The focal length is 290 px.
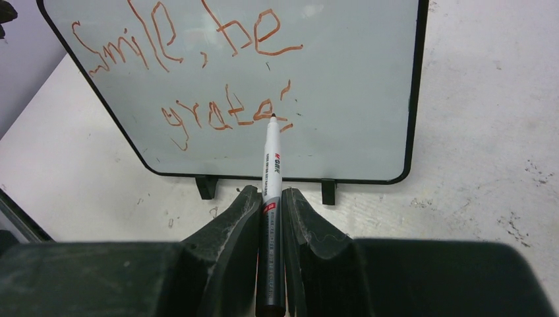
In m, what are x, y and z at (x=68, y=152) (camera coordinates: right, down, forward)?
(-0.341, -0.010, 0.461)

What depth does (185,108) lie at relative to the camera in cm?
27.6

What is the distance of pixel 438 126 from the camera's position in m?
0.300

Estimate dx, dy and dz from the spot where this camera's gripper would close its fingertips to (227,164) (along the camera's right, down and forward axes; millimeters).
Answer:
(-51, -12, 164)

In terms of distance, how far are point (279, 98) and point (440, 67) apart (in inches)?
8.20

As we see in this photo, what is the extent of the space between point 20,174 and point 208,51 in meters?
0.468

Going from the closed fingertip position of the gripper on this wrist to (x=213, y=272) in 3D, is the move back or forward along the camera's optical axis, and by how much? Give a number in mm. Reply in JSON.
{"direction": "back", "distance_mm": 107}

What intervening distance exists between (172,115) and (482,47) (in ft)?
1.137

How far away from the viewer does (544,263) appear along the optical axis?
0.234m

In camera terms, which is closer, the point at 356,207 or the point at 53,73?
the point at 356,207

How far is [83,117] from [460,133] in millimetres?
551

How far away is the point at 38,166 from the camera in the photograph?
46.9 centimetres

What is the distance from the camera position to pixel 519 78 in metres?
0.293

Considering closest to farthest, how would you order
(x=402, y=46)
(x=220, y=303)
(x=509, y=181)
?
(x=220, y=303), (x=402, y=46), (x=509, y=181)

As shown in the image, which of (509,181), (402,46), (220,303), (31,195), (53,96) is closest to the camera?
(220,303)

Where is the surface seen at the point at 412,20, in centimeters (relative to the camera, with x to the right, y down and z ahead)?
(8.5, -8.6, 17.8)

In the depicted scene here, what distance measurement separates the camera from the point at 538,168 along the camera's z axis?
259 mm

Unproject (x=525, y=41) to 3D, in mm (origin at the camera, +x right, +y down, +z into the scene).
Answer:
(267, -125, 305)

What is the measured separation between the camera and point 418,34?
0.601ft

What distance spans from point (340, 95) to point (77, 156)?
1.420 ft

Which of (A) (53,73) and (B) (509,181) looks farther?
(A) (53,73)

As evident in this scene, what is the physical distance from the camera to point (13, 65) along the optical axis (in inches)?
20.03

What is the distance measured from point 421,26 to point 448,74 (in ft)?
0.557

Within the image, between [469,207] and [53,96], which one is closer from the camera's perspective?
[469,207]

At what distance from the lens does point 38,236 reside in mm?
405

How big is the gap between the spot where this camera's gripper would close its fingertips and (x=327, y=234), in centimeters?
6.9

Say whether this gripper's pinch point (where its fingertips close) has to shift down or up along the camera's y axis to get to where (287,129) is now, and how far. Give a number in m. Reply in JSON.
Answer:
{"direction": "up", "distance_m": 0.045}
